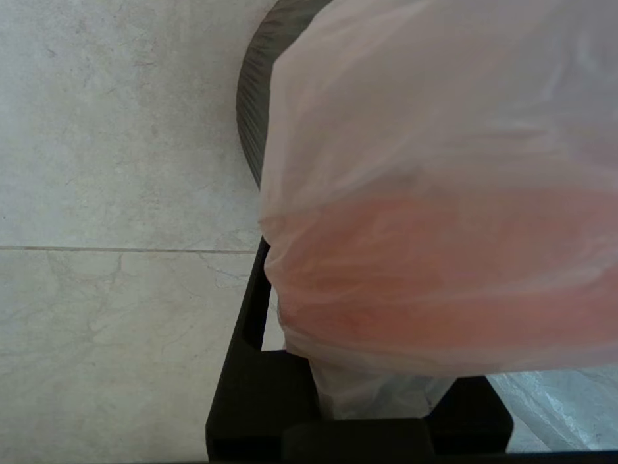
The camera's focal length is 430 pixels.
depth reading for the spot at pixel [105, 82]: 273 mm
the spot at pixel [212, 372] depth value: 414 mm
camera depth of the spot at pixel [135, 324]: 358 mm
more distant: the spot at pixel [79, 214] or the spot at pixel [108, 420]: the spot at pixel [108, 420]
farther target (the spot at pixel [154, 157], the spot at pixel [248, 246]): the spot at pixel [248, 246]
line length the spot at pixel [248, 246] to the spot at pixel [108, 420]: 220 mm
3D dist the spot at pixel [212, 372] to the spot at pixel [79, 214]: 202 mm
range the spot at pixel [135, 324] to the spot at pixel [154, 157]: 149 mm
